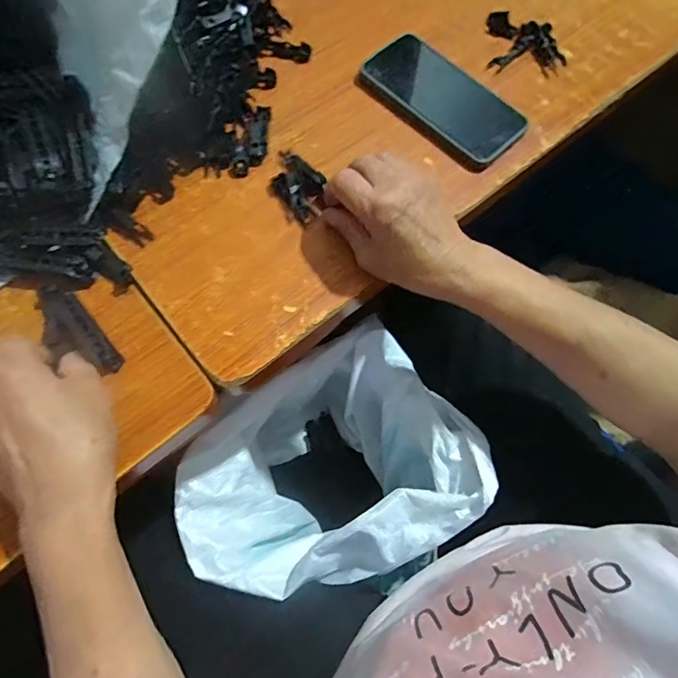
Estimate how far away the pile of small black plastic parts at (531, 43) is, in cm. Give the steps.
Opposite edges: (487, 63), (567, 63)
True span across the line of sight ≈ 8.3 cm
Span in the image = 567 − 487 = 80 px
Focal length ≈ 460 px
Depth = focal length × true span ÷ span in the image = 460 × 8.3 ÷ 80 = 47.7 cm
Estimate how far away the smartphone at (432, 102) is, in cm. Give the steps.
Opposite edges: (377, 52), (508, 149)
True span across the line of sight ≈ 15.8 cm
Span in the image = √((508 − 377)² + (149 − 52)²) = 163 px
Depth = focal length × true span ÷ span in the image = 460 × 15.8 ÷ 163 = 44.6 cm
